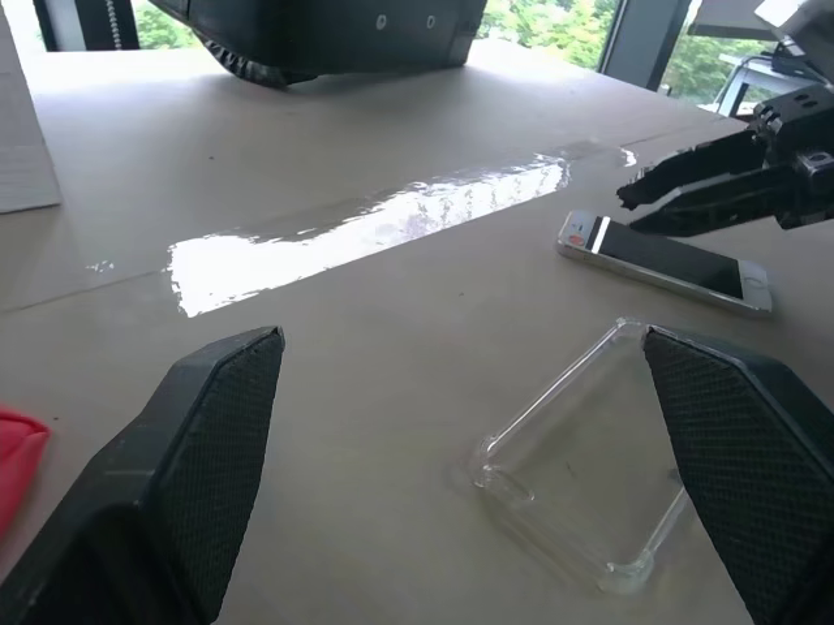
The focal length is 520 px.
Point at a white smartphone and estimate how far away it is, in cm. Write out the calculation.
Pixel: (665, 263)
Opposite edges: (560, 229), (770, 295)
Apparent span = √((770 - 560)² + (295 - 229)²) = 220 px
Physical span ≈ 12.0 cm
Depth = focal length · physical span / apparent span = 520 · 12.0 / 220 = 28.4 cm
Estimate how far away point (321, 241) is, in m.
0.27
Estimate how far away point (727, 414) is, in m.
0.08
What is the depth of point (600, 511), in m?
0.16
